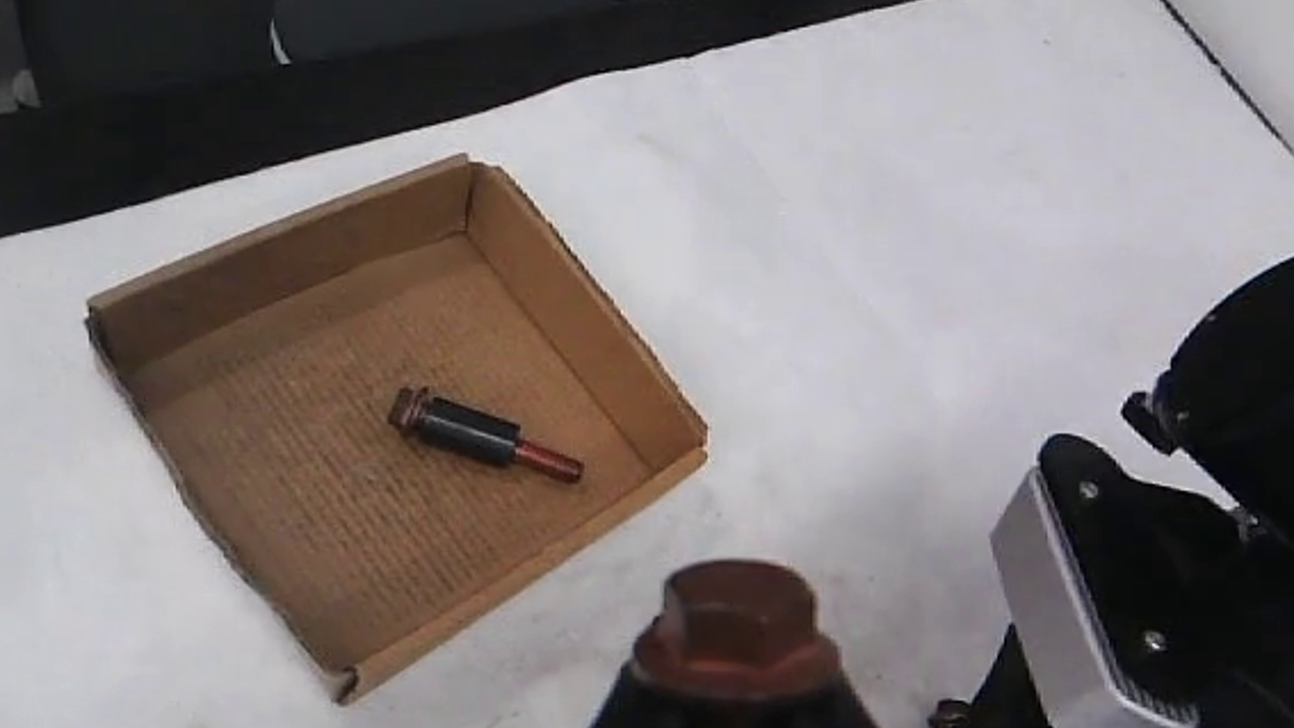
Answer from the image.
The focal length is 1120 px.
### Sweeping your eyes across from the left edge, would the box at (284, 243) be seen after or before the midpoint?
before

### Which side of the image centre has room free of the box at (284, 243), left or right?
right

